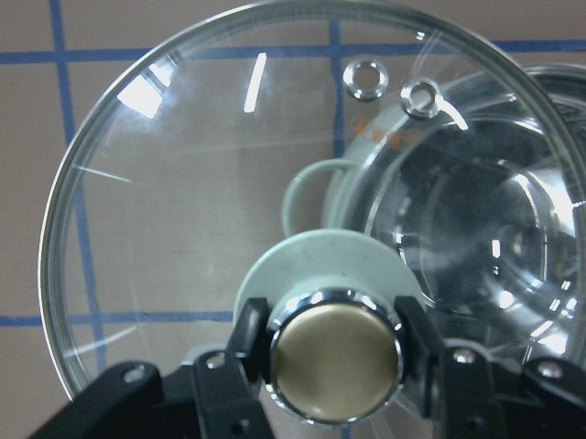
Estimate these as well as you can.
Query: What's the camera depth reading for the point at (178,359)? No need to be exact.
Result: 387 mm
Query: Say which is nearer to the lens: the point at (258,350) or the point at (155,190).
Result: The point at (258,350)
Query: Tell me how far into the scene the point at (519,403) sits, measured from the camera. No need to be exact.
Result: 99 mm
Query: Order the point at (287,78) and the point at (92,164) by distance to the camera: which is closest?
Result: The point at (92,164)
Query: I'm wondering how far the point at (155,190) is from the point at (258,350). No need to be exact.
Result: 284 mm
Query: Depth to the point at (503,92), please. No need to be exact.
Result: 183 mm
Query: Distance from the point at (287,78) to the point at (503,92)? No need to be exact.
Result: 224 mm
